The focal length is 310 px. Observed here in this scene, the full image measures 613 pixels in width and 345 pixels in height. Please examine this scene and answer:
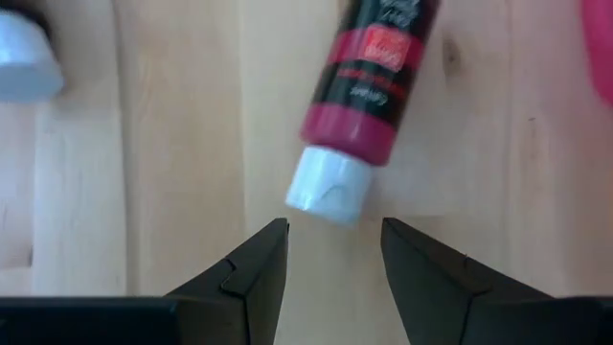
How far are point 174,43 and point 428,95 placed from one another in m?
0.11

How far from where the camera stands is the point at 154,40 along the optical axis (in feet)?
0.44

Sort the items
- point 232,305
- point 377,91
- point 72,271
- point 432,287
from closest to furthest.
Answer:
point 232,305
point 432,287
point 377,91
point 72,271

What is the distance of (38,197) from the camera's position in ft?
0.42

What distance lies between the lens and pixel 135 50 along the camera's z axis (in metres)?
0.13

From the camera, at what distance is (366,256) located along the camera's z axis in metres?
0.13

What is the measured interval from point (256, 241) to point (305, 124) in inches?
1.74

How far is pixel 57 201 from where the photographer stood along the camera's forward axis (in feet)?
0.42

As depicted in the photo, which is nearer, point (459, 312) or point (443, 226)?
point (459, 312)

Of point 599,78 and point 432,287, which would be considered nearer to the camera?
point 432,287

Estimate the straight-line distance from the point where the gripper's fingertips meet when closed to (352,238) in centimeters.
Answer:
2.0

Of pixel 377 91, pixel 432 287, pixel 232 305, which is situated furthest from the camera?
pixel 377 91

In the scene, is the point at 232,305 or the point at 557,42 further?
the point at 557,42

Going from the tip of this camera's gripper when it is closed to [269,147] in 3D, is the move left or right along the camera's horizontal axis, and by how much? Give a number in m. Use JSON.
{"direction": "left", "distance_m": 0.027}

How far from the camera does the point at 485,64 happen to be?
0.437 feet

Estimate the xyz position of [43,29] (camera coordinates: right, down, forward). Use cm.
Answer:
(-11.0, -6.1, 12.8)

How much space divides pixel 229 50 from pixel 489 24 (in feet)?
0.38

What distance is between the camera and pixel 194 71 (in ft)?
0.43

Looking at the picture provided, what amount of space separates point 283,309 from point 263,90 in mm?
90

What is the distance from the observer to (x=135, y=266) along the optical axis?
0.412 feet

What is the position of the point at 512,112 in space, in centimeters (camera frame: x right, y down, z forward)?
(8.7, -2.7, 13.1)

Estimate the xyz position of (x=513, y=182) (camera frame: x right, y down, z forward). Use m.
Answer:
(0.086, 0.003, 0.129)

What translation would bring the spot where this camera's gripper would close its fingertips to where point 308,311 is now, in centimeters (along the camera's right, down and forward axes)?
(-1.0, 3.6, 1.5)

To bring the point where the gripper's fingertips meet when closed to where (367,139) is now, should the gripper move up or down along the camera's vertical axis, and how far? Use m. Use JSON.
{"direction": "up", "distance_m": 0.031}

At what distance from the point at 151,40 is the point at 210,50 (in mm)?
26

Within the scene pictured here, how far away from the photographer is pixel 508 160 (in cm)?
13.0

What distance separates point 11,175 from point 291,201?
0.12 meters
